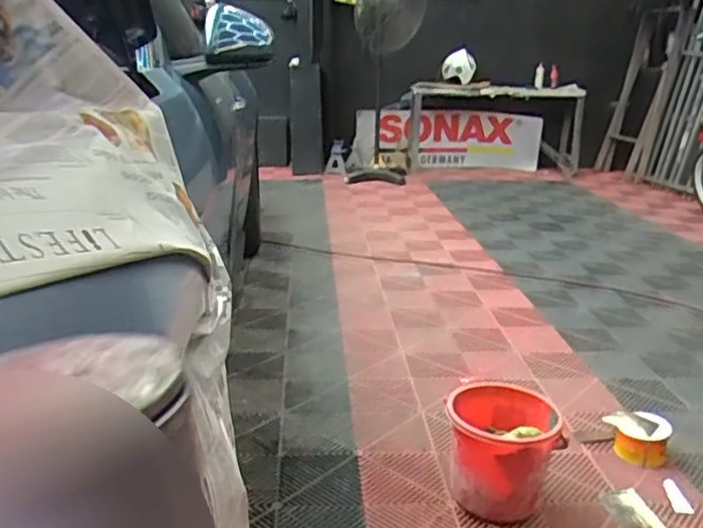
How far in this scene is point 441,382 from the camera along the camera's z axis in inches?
81.39

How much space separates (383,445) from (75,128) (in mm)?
1300

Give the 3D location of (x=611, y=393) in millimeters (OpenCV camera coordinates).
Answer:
(820, 411, 2100)

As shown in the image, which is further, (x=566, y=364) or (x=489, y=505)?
(x=566, y=364)

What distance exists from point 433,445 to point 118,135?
1300 millimetres

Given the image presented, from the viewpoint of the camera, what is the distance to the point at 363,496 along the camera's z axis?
5.018 feet

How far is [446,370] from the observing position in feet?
7.014

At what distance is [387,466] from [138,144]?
1.153 m

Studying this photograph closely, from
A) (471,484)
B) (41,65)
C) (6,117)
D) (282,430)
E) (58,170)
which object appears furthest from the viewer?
(282,430)

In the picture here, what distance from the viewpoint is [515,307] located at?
8.837 ft

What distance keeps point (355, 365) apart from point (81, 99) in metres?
1.479

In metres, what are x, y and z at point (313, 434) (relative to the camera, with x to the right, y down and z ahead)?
(-0.102, 0.461, 1.776)

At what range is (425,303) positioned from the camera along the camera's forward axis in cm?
270.6

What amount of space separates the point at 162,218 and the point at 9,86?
342mm

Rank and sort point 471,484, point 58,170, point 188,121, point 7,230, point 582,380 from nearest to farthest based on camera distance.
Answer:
point 7,230
point 58,170
point 188,121
point 471,484
point 582,380

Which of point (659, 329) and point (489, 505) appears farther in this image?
point (659, 329)

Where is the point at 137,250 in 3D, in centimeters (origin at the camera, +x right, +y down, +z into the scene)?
(-17.9, -1.1, 54.1)

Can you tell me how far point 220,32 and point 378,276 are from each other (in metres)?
1.547

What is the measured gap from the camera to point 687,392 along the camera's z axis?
83.79 inches

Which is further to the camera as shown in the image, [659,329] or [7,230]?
[659,329]

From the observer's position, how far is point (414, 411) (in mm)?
1905

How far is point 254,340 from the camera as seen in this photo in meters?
2.290

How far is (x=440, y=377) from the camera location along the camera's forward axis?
208.5 cm
